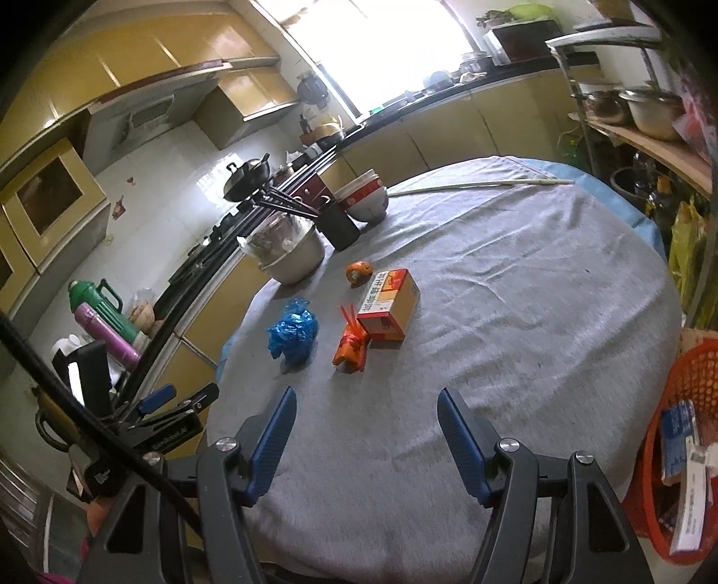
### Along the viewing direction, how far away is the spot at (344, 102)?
Approx. 168.3 cm.

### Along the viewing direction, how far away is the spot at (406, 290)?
Approx. 34.5 cm.

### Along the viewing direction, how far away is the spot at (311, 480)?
Approx. 26.2 cm.

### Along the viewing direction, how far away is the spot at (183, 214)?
Approx. 117.1 cm.

